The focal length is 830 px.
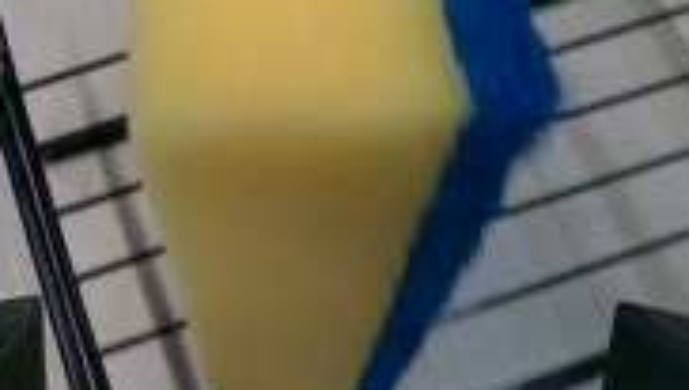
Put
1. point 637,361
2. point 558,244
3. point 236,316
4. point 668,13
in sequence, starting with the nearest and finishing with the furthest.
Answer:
point 637,361 < point 236,316 < point 558,244 < point 668,13

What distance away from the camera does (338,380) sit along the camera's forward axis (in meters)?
0.139

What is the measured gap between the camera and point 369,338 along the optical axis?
124mm

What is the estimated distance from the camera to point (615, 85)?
24.6 centimetres

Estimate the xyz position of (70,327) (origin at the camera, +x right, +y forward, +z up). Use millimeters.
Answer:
(-57, 162, -27)

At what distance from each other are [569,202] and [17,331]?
172 millimetres

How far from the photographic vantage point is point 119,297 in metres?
0.205

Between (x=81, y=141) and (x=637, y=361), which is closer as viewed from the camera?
(x=637, y=361)

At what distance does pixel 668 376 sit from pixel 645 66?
0.581ft

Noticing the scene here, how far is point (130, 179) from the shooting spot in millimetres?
221

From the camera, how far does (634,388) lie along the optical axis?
0.095 m

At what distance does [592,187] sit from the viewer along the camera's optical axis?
230mm

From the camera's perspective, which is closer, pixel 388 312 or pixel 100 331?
pixel 388 312

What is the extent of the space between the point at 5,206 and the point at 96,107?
3.8 centimetres

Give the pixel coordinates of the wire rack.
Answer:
[66,232]

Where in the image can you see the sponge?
(293, 119)

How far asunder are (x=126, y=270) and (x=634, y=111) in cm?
14.6

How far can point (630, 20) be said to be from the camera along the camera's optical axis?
10.13 inches

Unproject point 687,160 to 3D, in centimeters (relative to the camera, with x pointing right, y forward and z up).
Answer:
(9.1, 23.7, 0.8)
